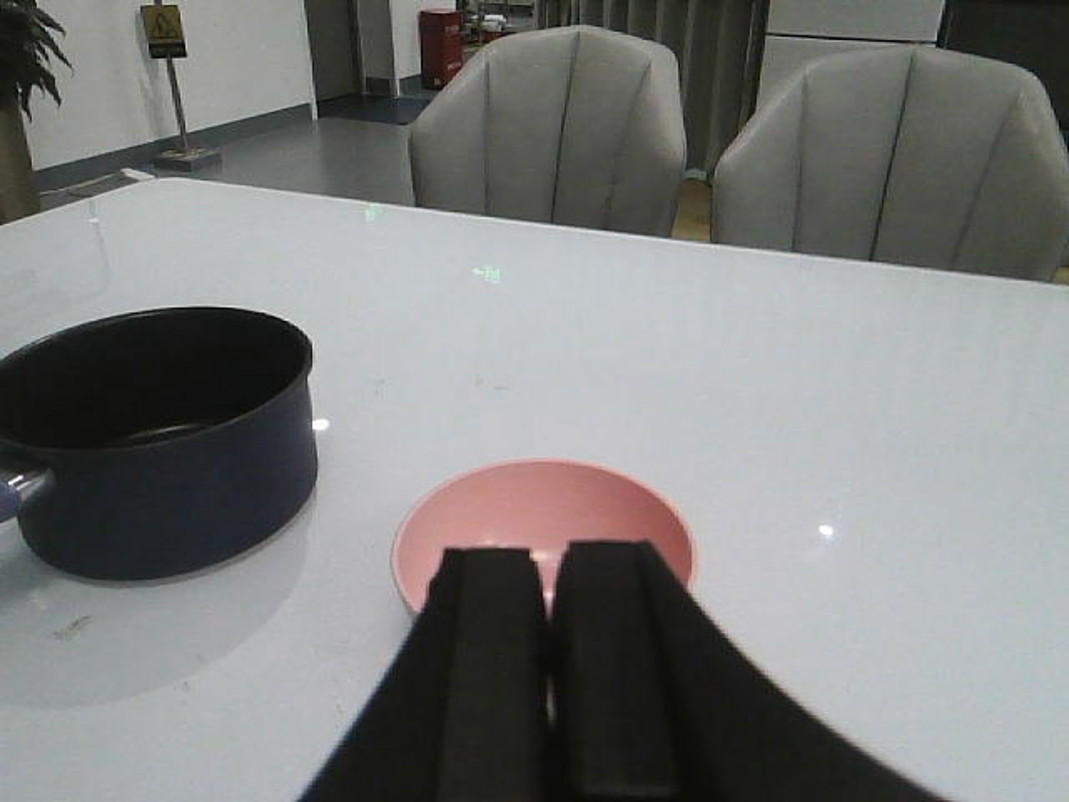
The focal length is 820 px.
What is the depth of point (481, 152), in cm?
146.2
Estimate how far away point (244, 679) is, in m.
0.374
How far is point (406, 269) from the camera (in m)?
0.837
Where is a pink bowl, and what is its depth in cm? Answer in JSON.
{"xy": [540, 505], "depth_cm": 42.8}
